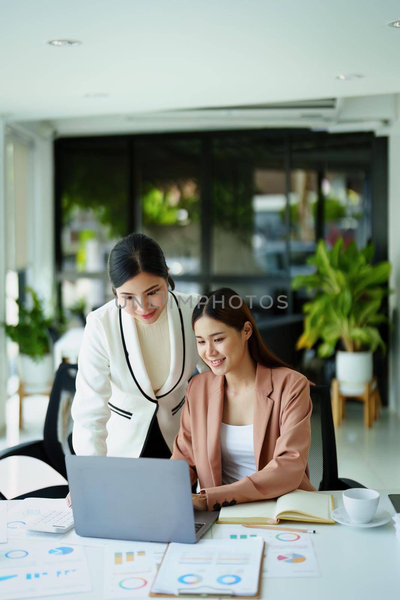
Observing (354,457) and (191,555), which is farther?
(354,457)

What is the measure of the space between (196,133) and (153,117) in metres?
0.63

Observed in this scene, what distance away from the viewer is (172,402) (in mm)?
2412

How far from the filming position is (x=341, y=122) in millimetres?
5961

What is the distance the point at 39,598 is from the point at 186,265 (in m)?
5.66

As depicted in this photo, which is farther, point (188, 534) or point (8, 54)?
point (8, 54)

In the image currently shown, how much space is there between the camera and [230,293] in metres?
2.20

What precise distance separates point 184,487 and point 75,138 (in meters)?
5.90

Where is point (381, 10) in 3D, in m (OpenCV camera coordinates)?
(0.85, -1.36, 2.89)

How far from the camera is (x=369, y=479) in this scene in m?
4.13

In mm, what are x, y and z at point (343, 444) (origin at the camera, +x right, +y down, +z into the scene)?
(1149, 1163, 4938)

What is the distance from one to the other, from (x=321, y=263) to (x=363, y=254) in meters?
0.38

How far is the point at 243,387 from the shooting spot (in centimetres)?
217

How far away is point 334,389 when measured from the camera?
5594 millimetres

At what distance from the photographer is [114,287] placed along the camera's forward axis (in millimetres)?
2170

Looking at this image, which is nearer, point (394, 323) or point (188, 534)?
point (188, 534)

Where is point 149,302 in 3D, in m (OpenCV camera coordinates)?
(-0.18, 0.01, 2.16)

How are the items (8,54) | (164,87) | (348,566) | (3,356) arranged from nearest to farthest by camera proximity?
(348,566) < (8,54) < (164,87) < (3,356)

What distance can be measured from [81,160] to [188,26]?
13.6 ft

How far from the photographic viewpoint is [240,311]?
85.6 inches

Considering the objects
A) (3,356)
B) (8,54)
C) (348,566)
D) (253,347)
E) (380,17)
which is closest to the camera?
(348,566)

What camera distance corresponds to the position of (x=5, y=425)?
550 centimetres

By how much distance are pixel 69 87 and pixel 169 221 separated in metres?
2.90
